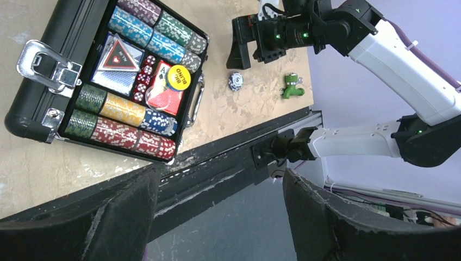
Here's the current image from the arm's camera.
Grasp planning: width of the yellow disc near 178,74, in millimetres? 49 millimetres
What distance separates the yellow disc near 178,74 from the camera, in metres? 0.467 metres
